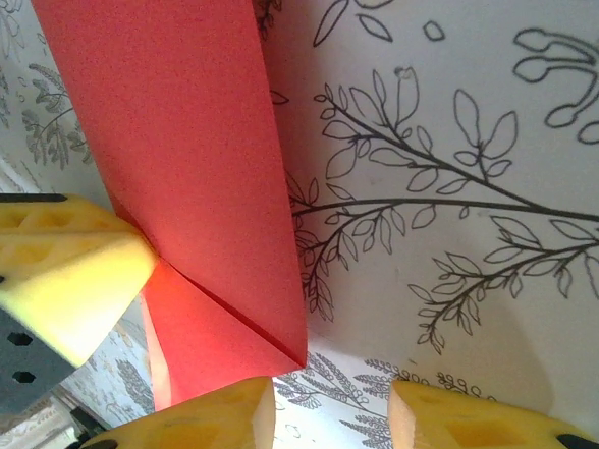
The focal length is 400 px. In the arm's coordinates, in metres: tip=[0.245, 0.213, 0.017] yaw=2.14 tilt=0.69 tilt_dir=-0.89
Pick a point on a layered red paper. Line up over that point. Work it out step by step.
Layered red paper: at (166, 80)
Going straight down, the gripper lands at: (353, 376)
Offset right in the image: about -0.048 m
Offset up in the image: about 0.066 m
Image right, in the arm's axes = (cos(yaw), sin(yaw)) = (cos(2.14), sin(2.14)) = (-0.539, 0.842)
Image up, in the arm's axes = (-sin(yaw), cos(yaw)) = (-0.842, -0.539)
Move = offset right * image right + offset up * image up = -0.048 * (-0.539, 0.842) + 0.066 * (-0.842, -0.539) = (-0.030, -0.076) m
Target = tip + move = (0.245, 0.213) + (-0.030, -0.076) = (0.215, 0.137) m
Distance to move = sqrt((-0.030)^2 + (-0.076)^2) = 0.082 m
Lined up to begin with (within 0.02 m)? 0.082 >= 0.02, so no
